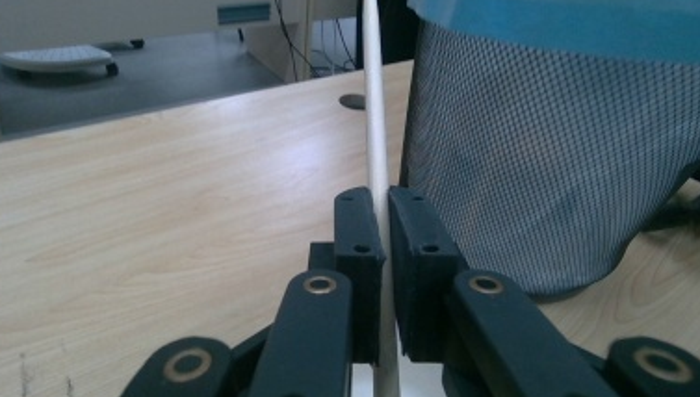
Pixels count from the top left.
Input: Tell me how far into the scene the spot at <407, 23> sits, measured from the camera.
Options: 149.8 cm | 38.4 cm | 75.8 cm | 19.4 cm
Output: 149.8 cm
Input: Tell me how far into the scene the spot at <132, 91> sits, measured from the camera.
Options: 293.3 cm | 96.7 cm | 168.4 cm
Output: 168.4 cm
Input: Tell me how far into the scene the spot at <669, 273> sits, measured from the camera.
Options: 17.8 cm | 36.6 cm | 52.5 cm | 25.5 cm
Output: 36.6 cm
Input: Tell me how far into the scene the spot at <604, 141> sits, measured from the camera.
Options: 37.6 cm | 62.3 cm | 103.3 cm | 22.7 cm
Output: 22.7 cm
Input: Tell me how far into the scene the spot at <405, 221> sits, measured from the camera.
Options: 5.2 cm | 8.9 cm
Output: 8.9 cm
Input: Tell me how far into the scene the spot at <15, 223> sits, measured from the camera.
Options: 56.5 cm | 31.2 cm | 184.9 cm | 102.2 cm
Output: 31.2 cm
